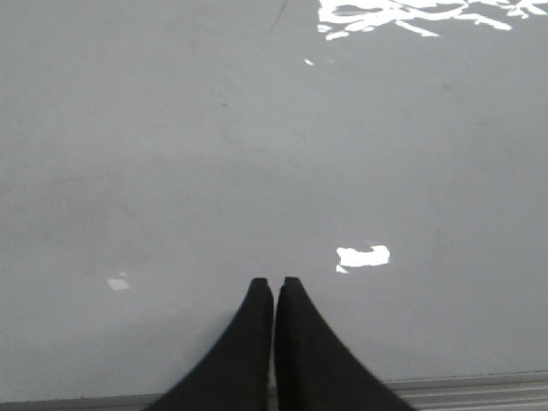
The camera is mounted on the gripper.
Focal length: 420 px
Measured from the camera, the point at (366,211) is 14 centimeters away.
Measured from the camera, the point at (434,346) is 14 centimeters away.
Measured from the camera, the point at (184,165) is 15 centimeters away.
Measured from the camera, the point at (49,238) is 14 centimeters away.
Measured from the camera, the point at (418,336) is 14 centimeters away.
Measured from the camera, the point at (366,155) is 14 centimeters away.
